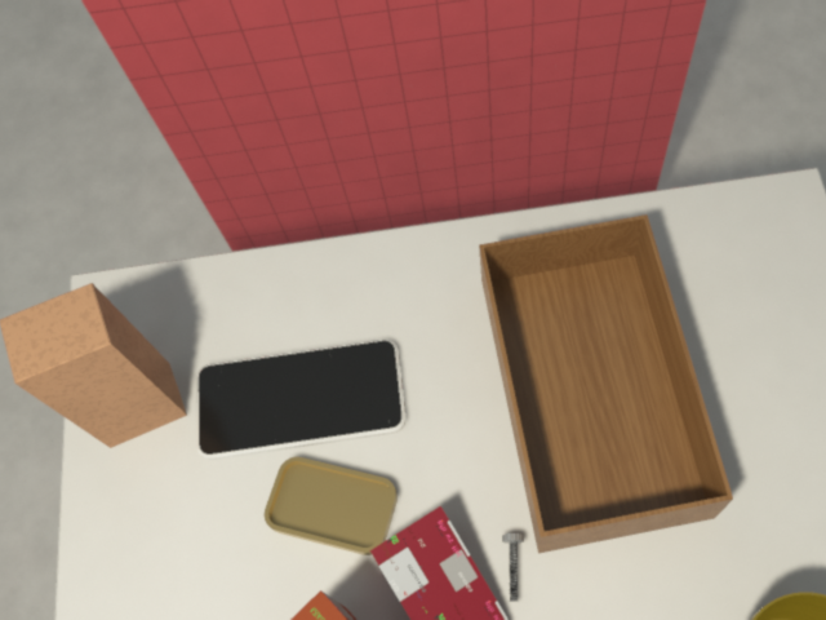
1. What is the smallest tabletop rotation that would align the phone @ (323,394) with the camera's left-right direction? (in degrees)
6 degrees
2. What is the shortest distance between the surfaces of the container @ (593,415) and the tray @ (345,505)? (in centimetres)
8.7 cm
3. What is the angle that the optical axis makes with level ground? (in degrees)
65 degrees
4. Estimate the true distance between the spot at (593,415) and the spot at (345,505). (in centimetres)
18.3 cm
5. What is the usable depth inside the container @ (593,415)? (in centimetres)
5.6 cm
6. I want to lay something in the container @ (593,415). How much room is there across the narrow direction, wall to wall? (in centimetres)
11.5 cm
